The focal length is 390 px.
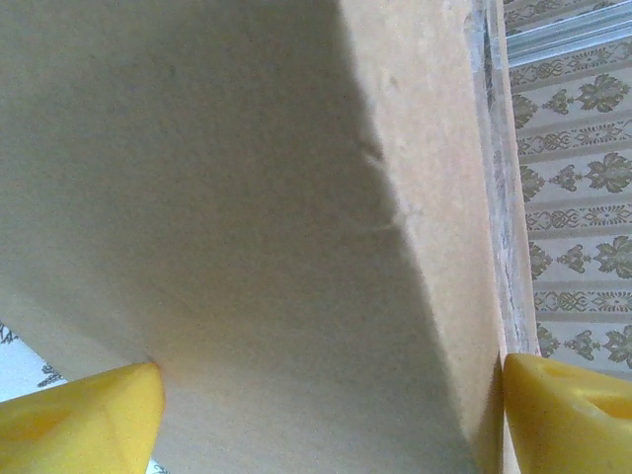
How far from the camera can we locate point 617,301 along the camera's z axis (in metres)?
0.611

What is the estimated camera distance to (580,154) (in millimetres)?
663

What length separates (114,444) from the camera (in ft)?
0.242

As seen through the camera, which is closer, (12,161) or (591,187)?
(12,161)

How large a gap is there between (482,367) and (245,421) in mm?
59

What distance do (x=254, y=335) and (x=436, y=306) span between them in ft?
0.110

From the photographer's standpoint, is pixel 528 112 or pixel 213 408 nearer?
pixel 213 408

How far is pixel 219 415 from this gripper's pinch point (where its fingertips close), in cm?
3.2

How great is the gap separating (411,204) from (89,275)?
0.073m

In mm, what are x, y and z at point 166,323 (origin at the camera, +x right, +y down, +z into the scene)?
(-32, 18, 80)

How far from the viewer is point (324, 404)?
0.073m

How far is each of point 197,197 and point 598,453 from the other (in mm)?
72

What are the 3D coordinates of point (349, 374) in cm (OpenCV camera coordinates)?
(0.5, 2.3, 6.4)

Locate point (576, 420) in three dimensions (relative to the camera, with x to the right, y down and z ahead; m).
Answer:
(0.043, 0.031, 0.064)

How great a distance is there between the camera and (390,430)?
69mm

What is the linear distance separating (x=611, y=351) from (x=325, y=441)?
28.05 inches

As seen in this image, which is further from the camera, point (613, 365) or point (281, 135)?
point (613, 365)

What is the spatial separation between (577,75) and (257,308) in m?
0.836

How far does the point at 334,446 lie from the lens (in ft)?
0.272

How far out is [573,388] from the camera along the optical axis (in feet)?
0.234

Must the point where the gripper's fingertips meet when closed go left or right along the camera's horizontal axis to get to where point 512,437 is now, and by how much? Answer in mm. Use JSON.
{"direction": "right", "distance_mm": 42}

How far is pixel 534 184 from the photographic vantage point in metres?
0.692

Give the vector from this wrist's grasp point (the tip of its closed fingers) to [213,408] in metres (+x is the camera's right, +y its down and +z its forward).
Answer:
(-0.029, 0.010, 0.006)

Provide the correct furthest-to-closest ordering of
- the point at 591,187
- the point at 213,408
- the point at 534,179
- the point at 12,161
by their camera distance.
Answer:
the point at 534,179 → the point at 591,187 → the point at 213,408 → the point at 12,161

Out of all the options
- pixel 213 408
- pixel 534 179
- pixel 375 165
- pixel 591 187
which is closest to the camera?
pixel 375 165

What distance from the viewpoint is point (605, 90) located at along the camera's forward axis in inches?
25.89

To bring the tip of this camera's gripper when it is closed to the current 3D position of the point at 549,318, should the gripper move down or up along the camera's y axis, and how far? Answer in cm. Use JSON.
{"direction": "down", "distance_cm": 10.4}
